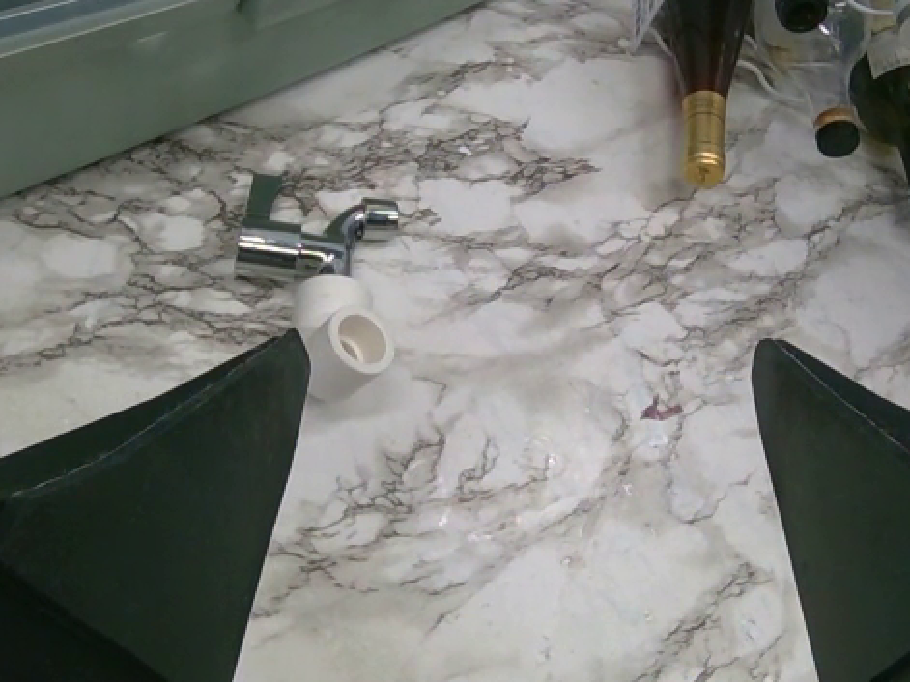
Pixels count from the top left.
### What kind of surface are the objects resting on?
A white marble-patterned surface with dark veins

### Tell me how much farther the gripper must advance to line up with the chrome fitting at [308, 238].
17.0 centimeters

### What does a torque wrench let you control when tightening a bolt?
It lets you control how much torque, or turning force, is applied to the bolt.

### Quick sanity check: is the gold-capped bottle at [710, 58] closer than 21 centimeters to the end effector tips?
No

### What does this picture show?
A shiny chrome fitting and a white plastic pipe fitting lie on a marble-patterned surface between two dark gripper fingers, with several bottles at the upper right and a pale green container edge at the upper left.

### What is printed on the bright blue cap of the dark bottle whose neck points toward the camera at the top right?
The cap on that bottle is gold, not blue.

